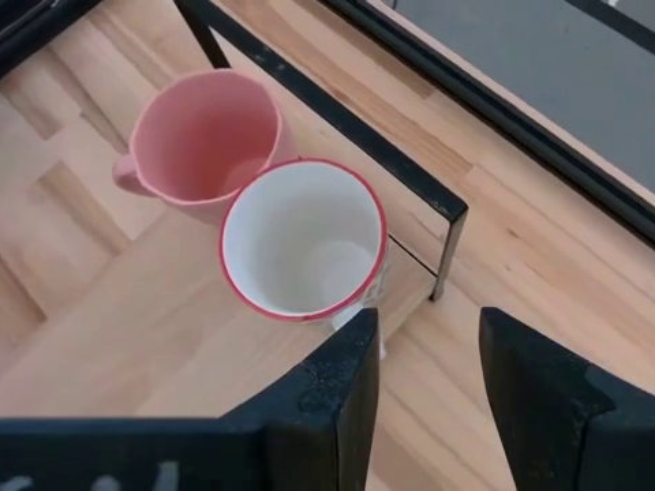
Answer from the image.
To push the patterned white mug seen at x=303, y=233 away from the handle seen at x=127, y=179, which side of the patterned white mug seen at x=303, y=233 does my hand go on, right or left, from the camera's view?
left
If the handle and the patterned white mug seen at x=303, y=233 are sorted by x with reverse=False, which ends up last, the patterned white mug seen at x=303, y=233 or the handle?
the patterned white mug
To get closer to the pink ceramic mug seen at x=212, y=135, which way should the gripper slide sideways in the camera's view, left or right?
left
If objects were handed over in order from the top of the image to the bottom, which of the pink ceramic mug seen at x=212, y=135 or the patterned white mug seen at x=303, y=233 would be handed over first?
the pink ceramic mug
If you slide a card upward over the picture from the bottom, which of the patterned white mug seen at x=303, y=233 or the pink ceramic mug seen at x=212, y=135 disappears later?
the pink ceramic mug
